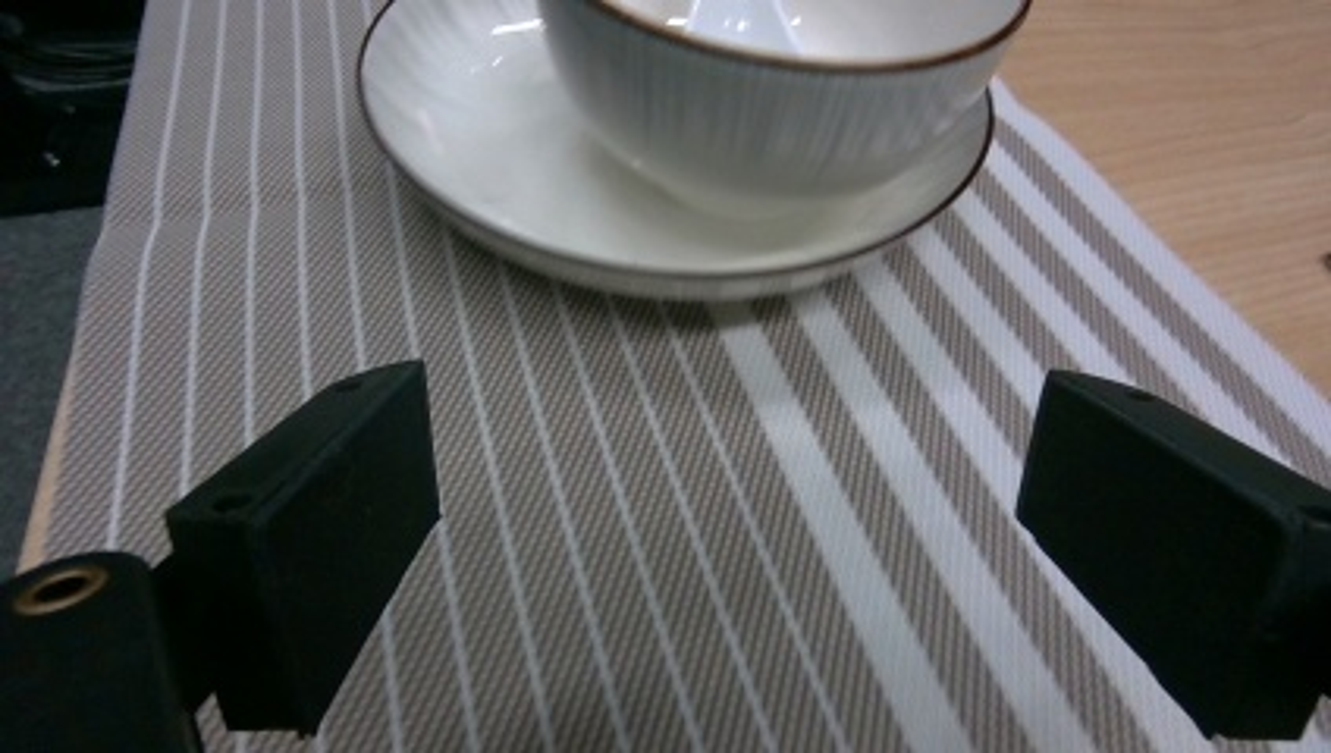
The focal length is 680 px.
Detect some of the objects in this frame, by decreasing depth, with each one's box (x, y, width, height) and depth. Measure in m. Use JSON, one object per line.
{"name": "white ceramic plate", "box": [358, 0, 634, 301], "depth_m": 0.214}
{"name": "striped cloth placemat", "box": [28, 0, 1303, 753], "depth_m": 0.151}
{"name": "white ceramic bowl", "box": [540, 0, 490, 216], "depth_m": 0.139}

